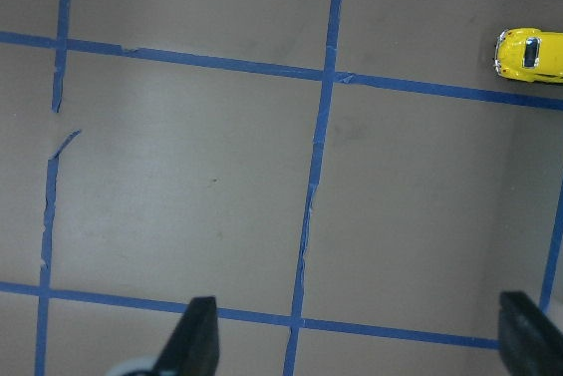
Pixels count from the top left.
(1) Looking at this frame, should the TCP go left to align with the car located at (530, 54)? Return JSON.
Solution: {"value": false}
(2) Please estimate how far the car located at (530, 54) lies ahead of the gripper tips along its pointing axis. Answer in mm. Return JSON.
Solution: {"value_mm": 251}
